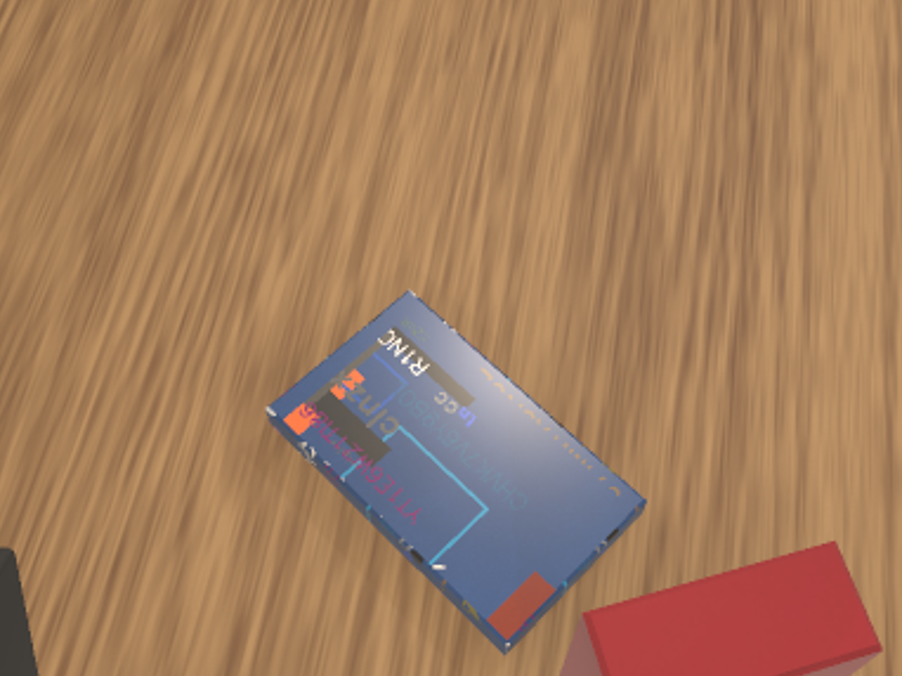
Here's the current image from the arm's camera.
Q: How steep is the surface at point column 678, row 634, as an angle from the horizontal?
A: 0 degrees
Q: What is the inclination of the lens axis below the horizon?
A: 62 degrees
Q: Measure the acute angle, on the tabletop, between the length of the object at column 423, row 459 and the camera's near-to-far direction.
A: 45 degrees
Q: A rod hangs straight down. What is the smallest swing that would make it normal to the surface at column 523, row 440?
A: 0 degrees
